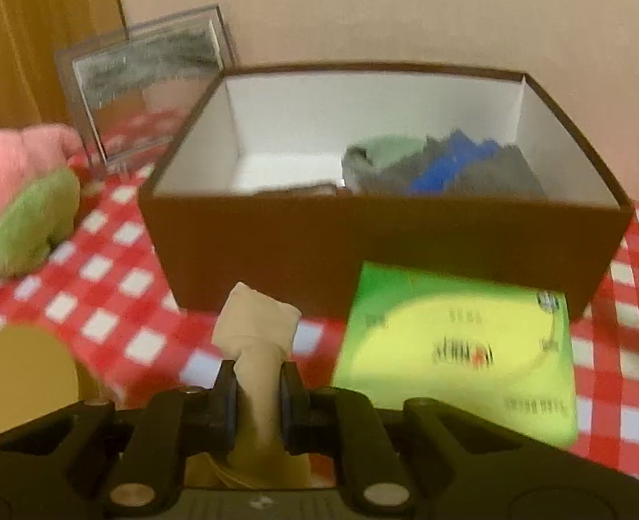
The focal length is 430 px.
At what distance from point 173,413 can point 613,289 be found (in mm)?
399

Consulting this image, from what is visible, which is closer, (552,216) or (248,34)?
(552,216)

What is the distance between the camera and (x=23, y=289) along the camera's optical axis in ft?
1.187

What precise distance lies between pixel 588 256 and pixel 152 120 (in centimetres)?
49.3

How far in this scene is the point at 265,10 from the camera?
489 mm

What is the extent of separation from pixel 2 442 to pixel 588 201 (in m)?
0.378

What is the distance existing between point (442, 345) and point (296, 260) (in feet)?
0.380

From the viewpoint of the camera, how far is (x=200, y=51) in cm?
49.1

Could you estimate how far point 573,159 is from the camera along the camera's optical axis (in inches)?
12.74

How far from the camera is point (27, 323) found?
13.05 inches

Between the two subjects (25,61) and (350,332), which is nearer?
(350,332)

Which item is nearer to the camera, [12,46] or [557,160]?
[557,160]

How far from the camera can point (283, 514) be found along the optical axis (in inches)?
2.20

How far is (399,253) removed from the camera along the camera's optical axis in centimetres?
27.4

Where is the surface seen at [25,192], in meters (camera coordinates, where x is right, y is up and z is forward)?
(-0.278, 0.066, 0.341)

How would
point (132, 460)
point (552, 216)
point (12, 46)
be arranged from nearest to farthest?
point (132, 460) → point (552, 216) → point (12, 46)

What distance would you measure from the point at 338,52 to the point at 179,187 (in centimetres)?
29.4

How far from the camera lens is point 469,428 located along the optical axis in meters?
0.084

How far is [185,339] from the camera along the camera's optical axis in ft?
1.061

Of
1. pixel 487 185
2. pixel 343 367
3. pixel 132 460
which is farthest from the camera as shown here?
pixel 487 185

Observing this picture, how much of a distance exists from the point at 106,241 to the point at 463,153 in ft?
1.203

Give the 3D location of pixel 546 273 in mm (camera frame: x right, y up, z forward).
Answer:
(161, -9, 276)

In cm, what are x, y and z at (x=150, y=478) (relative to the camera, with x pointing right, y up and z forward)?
(-2.7, -3.6, 6.0)
